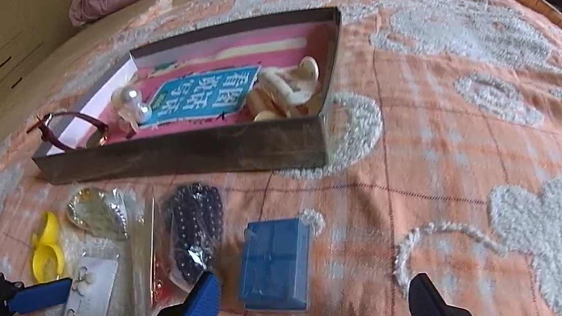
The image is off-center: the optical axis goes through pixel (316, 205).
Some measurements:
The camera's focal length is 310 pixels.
### How is the blue card positioned relative to the camera? Give its x, y, z in centimetres, where the axes are x forward, y right, z down.
[27.7, -9.3, -10.1]

